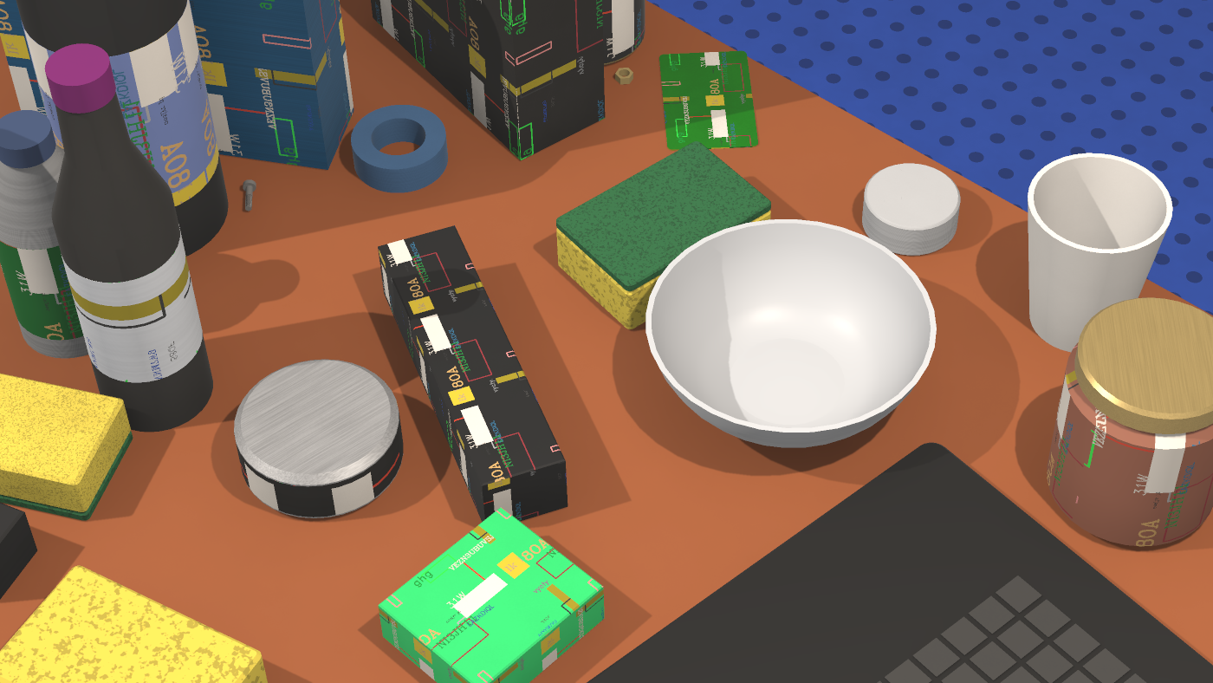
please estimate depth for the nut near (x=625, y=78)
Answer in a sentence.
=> The depth is 4.6ft.
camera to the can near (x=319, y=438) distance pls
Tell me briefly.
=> About 3.9ft from the camera.
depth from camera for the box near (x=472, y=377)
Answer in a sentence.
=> I'd say 3.9ft.
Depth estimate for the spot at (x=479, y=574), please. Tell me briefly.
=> Approximately 3.7ft.
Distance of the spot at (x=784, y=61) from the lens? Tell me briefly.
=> 7.9ft from the camera.
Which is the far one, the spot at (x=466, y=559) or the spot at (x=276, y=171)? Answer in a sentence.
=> That would be the spot at (x=276, y=171).
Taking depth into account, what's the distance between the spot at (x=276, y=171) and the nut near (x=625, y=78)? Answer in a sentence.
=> They're about 0.7ft apart.
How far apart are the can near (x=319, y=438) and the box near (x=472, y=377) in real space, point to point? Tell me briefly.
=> Just about 0.3ft.
